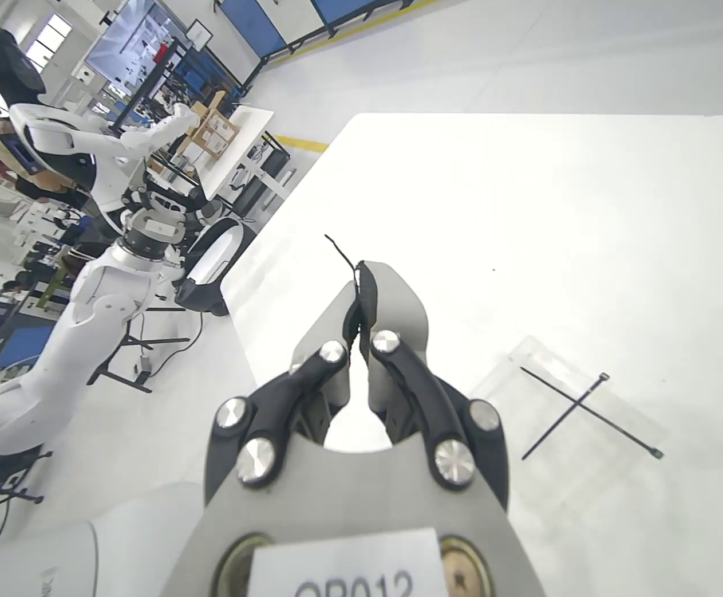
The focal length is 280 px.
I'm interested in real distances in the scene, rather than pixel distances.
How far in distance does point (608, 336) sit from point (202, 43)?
19.730 feet

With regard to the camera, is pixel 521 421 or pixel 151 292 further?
pixel 151 292

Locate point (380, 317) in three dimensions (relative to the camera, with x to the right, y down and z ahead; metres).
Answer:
(0.008, 0.006, 0.098)

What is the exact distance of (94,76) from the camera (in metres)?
3.616

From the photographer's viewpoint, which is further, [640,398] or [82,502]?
[82,502]

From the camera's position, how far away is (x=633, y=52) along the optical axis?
0.899 m

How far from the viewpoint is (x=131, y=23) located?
3.380 meters

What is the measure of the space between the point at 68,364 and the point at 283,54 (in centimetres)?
531.4

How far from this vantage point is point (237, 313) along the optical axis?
573 millimetres

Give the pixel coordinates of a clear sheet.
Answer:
(512,361)

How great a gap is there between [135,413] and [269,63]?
539.2 cm

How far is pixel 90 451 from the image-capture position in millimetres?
2542

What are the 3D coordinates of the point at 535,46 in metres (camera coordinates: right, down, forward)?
(0.852, -1.233, 1.166)

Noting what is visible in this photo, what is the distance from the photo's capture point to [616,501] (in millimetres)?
189

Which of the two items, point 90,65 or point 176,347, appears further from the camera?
point 90,65

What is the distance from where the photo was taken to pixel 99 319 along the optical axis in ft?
1.427

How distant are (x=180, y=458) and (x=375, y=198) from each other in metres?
2.091

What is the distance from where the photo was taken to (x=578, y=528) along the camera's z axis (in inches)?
7.68
